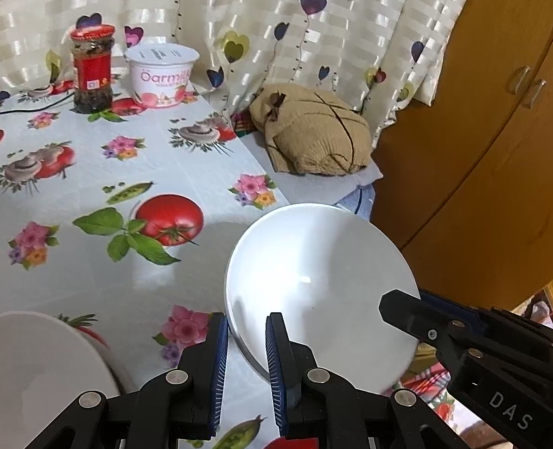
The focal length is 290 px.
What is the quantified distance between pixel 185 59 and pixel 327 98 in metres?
0.400

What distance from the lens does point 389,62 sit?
65.4cm

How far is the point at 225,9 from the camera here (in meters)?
0.394

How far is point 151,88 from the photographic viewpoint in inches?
14.15

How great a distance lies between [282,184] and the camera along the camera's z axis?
0.599 m

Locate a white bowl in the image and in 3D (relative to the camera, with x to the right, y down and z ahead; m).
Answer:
(28, 374), at (-0.144, 0.086, 0.101)

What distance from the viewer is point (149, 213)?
0.260m

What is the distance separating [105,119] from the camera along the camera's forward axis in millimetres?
341

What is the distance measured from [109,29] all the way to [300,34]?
0.466 metres

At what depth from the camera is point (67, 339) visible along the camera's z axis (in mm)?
109

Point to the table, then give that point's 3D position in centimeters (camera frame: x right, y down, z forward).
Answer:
[14,198], at (-28.2, -3.7, 21.2)

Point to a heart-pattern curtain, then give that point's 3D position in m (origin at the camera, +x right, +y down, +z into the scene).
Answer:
(246, 8), at (-0.045, -0.442, 0.455)

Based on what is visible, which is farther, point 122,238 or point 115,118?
point 115,118

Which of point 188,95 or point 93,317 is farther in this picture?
point 188,95

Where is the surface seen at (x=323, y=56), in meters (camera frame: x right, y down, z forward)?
(0.139, -0.457, 0.675)

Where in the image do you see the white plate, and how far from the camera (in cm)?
[320,290], 18.1 cm

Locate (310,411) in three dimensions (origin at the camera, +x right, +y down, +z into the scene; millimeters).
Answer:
(11, 50, 65)

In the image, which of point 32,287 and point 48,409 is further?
point 32,287

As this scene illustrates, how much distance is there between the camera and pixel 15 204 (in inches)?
8.21

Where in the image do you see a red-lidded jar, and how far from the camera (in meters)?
(93, 70), 0.294 meters

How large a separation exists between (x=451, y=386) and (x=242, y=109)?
689 millimetres

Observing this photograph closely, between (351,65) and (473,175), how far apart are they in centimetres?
46.1

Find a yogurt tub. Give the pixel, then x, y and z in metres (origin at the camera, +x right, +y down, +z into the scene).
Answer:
(162, 75), at (-0.156, -0.218, 0.346)
